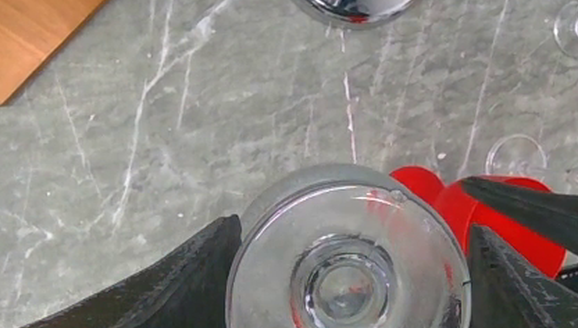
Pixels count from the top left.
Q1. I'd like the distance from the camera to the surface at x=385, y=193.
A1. Looks like 143 millimeters.

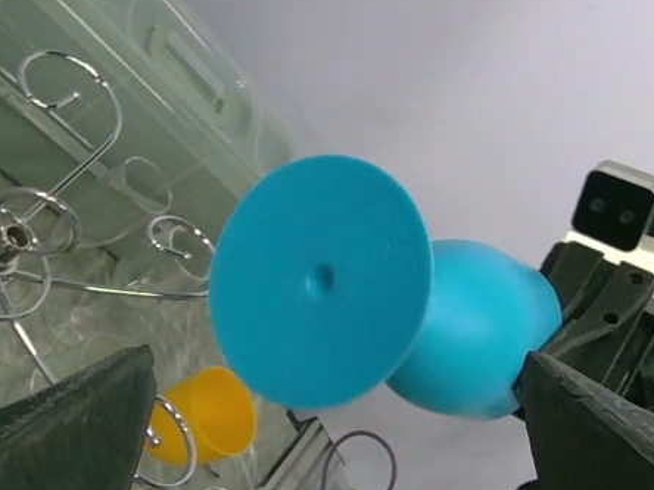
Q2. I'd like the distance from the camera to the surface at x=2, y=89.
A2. Looks like 602 millimeters.

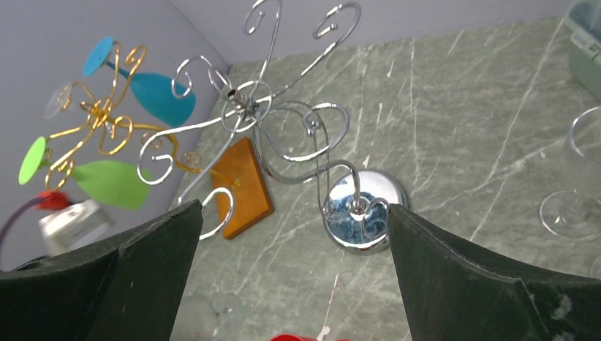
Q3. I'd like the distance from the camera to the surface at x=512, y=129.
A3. Looks like 472 millimeters.

